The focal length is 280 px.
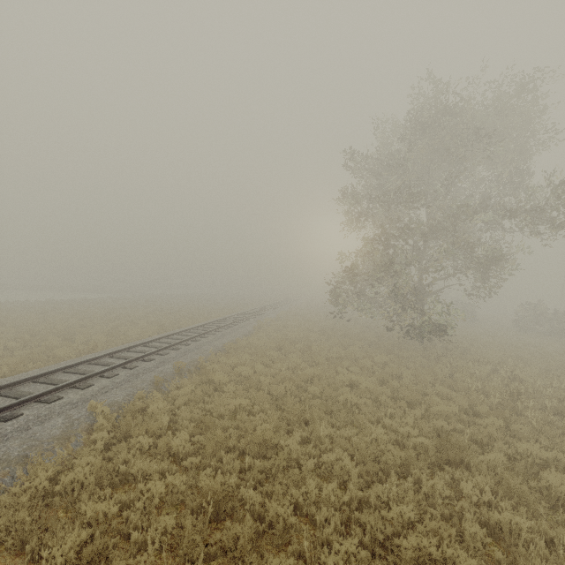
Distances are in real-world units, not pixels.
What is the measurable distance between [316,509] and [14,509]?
5239 mm

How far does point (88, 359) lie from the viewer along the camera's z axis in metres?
11.5

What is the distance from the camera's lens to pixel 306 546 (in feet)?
15.6

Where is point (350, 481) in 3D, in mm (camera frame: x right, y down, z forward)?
(1437, 4236, 6012)

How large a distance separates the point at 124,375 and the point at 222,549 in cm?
778

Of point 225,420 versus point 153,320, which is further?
point 153,320

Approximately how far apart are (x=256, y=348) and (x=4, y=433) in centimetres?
1153

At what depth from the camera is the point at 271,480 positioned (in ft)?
19.7

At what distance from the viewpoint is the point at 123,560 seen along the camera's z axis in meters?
4.07

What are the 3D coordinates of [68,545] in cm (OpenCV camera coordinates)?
(-303, 372, 400)

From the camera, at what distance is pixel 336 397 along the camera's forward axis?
10.7 meters

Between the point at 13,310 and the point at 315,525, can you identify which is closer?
the point at 315,525

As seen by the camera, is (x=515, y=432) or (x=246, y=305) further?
(x=246, y=305)

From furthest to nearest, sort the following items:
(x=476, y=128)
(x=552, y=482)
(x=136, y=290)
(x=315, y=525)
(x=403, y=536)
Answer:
(x=136, y=290)
(x=476, y=128)
(x=552, y=482)
(x=315, y=525)
(x=403, y=536)

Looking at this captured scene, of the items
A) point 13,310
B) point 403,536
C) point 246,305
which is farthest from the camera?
point 246,305

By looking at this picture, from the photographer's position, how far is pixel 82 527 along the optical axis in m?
4.78

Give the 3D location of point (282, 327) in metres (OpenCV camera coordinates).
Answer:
(0.04, 3.98, 25.23)

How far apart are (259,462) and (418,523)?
359 cm

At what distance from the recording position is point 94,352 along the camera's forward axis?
14.1 meters

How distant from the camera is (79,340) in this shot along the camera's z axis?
16438mm

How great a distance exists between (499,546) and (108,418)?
914cm

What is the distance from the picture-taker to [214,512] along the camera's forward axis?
17.0 ft

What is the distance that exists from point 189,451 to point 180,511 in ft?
4.99
